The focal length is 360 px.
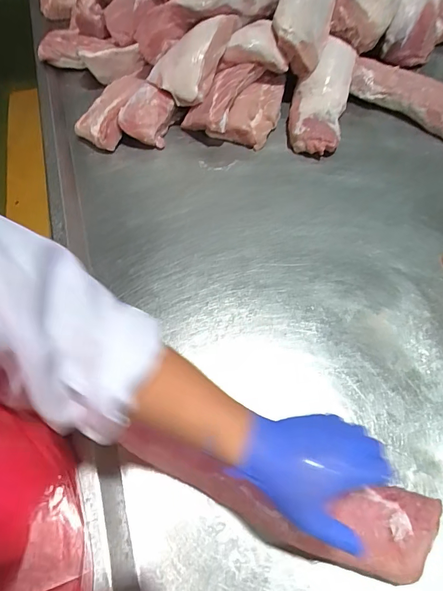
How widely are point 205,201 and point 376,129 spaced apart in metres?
0.474

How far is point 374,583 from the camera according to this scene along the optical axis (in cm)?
41.1

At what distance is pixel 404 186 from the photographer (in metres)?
0.735

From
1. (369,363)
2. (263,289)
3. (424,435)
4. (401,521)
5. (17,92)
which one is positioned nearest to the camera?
(401,521)

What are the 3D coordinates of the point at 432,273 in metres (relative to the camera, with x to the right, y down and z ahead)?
(0.362, -0.038, 0.622)

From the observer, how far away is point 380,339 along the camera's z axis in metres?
0.561

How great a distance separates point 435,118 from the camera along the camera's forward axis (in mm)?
812

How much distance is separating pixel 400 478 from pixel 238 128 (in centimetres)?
70.6

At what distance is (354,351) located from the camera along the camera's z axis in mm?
549

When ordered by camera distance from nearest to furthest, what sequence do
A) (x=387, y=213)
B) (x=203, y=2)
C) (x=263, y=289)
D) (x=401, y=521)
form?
(x=401, y=521) < (x=263, y=289) < (x=387, y=213) < (x=203, y=2)

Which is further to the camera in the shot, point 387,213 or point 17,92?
point 17,92

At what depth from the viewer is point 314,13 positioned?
816 millimetres

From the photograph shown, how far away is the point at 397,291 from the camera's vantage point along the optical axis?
0.604 metres

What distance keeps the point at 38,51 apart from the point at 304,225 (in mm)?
776

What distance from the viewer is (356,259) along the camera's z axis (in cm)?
63.8

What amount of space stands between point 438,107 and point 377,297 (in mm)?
519

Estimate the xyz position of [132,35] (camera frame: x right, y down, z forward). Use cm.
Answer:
(-20.4, -59.2, 82.7)

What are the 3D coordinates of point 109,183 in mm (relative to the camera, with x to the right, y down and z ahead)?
(-233, -235, 759)

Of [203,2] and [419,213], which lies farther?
[203,2]

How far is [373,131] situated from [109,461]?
0.880m

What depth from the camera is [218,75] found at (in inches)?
30.85

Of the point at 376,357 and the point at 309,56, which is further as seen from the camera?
the point at 309,56

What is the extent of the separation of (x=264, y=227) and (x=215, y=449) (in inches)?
17.54
